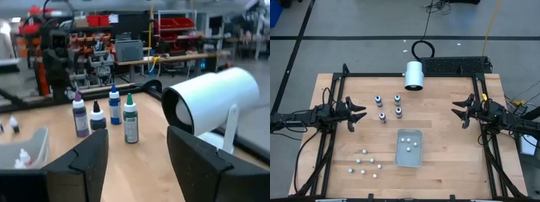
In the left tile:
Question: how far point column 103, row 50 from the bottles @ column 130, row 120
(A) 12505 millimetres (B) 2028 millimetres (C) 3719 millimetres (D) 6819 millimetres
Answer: B

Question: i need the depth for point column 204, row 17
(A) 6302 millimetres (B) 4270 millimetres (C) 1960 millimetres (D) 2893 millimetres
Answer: B

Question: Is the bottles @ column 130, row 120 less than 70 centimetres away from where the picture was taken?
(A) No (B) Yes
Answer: B

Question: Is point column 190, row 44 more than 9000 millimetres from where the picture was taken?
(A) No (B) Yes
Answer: A

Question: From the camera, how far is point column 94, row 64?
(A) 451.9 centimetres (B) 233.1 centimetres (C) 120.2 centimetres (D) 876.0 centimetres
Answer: B

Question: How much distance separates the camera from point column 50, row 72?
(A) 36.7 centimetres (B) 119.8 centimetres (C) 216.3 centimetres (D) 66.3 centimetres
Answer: D

